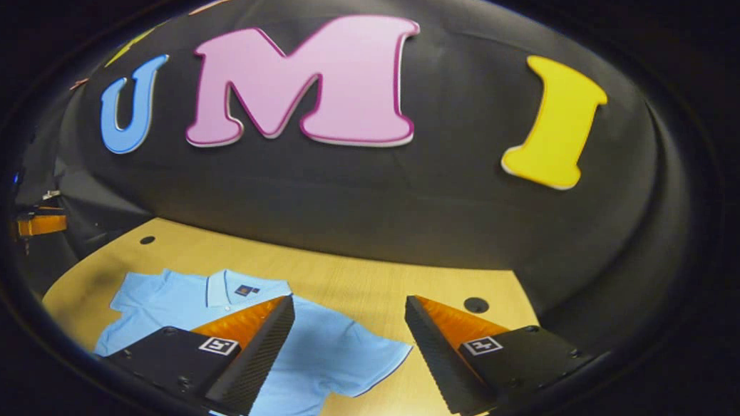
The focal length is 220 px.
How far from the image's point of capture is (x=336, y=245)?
0.467 metres

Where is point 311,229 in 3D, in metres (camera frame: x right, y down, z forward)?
(-0.121, 0.049, 0.434)

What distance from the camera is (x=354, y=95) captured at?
252 mm

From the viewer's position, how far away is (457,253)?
0.461 m

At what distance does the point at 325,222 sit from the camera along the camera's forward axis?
16.44 inches

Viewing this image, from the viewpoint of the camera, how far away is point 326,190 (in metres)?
0.362

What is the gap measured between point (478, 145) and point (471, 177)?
63 millimetres

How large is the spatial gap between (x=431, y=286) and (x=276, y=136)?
45.6 cm

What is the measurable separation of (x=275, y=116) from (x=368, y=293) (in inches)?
15.88

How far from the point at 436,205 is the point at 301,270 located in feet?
1.057

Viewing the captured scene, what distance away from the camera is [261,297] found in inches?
13.11

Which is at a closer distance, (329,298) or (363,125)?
(363,125)

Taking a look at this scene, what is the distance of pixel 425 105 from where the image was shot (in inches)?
10.14

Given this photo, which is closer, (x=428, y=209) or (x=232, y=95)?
(x=232, y=95)

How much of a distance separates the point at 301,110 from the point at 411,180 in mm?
209

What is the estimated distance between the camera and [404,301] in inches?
15.41

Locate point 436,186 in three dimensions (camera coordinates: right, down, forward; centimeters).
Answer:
(11.1, -4.0, 34.4)

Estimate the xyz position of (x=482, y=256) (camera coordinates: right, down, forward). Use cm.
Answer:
(28.2, 13.0, 46.6)

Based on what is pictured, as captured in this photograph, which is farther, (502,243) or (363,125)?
(502,243)

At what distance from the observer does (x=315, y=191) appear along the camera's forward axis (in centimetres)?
36.6

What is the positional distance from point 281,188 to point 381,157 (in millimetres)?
188
